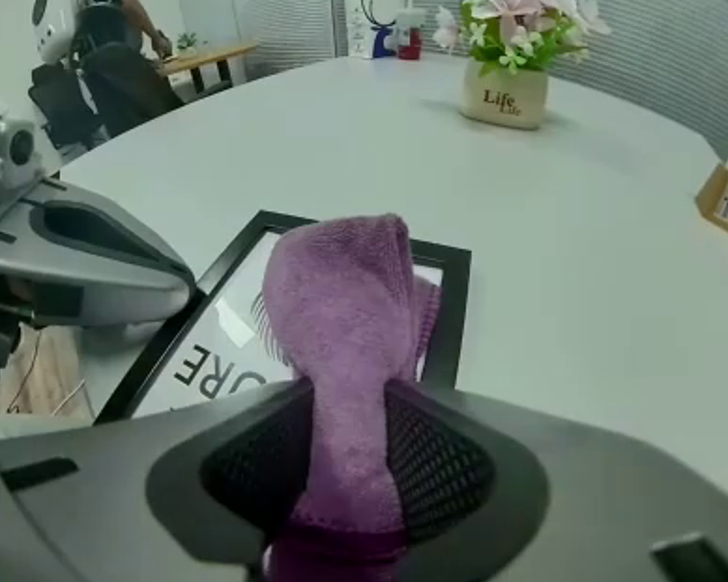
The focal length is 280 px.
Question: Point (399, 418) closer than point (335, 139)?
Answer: Yes.

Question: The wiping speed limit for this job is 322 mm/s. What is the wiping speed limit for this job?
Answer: The wiping speed limit is 322 mm/s.

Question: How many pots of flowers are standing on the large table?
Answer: One pot

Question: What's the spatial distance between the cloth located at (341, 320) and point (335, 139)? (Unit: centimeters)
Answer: 25.7

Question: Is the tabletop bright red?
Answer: No, the tabletop is white.

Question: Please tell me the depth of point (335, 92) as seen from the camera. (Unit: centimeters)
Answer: 41.8

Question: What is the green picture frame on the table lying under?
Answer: The frame is black, not green, and it is lying under a cloth.

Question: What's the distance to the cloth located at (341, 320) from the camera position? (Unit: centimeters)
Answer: 11.5

